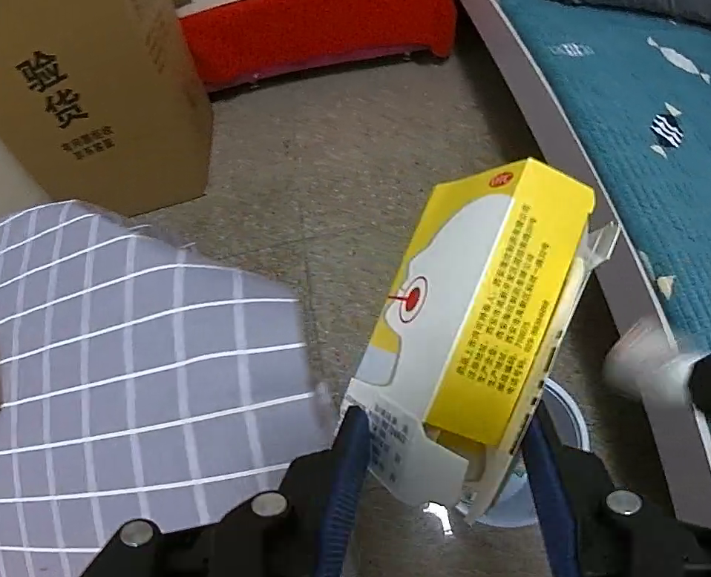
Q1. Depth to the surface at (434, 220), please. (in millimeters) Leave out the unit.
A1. 129

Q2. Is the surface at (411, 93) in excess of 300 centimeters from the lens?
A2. nope

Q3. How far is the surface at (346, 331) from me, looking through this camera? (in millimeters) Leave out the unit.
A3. 1000

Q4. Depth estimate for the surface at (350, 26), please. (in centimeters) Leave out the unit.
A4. 116.9

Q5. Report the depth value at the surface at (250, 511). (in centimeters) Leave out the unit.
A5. 7.7

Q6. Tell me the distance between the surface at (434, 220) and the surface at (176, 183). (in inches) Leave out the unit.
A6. 46.4

